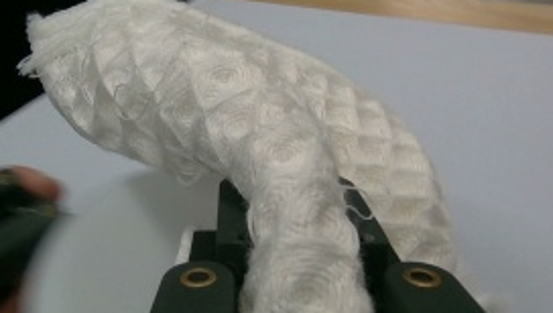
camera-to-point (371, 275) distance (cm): 8.3
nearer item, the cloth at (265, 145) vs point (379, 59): cloth at (265, 145)
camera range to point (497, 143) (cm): 29.7
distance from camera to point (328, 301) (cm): 6.8
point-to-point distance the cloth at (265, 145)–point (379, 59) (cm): 33.3
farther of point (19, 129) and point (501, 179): point (19, 129)
